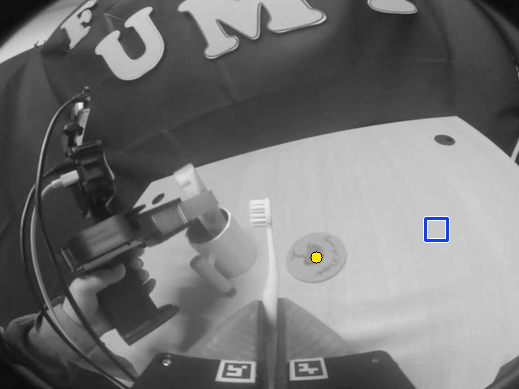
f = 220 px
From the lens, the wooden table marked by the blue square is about 237 mm away.
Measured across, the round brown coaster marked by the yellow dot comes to 77 mm.
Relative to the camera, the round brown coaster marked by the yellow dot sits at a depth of 275 mm.
